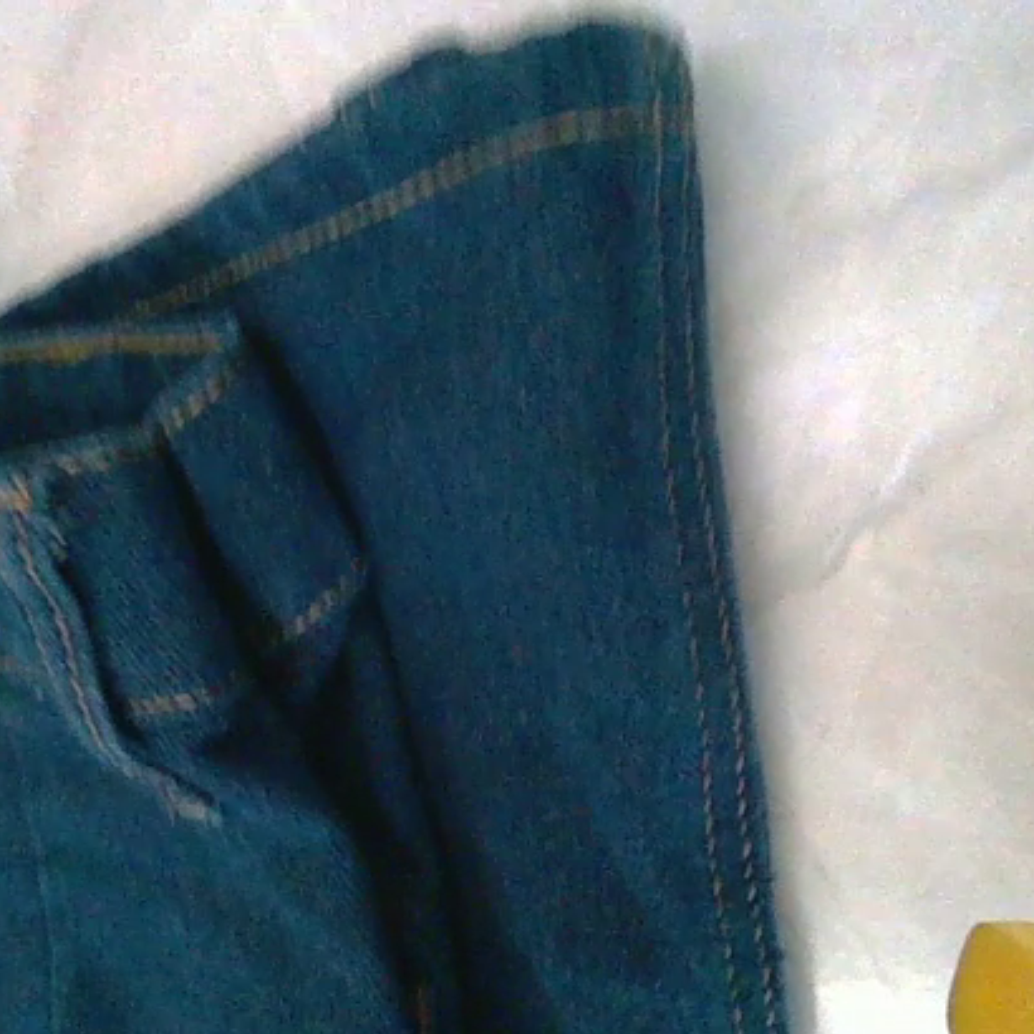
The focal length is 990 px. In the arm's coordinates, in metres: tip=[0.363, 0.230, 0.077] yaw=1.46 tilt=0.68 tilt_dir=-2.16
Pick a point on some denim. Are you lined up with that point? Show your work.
Denim: at (308, 767)
Going straight down, the gripper lands at: (684, 810)
Gap right in the picture ~ -0.056 m
Gap up in the picture ~ 0.000 m
Picture right, in the arm's axes = (cos(yaw), sin(yaw)) = (cos(1.46), sin(1.46)) = (0.111, 0.994)
Picture up, in the arm's axes = (-sin(yaw), cos(yaw)) = (-0.994, 0.111)
Move = gap right * picture right + gap up * picture up = -0.056 * (0.111, 0.994) + 0.000 * (-0.994, 0.111) = (-0.006, -0.056) m
Target = tip + move = (0.363, 0.230) + (-0.006, -0.056) = (0.357, 0.174) m
Length of the move = sqrt((-0.006)**2 + (-0.056)**2) = 0.056 m
Lined up (within 0.02 m)? 0.056 >= 0.02, so no
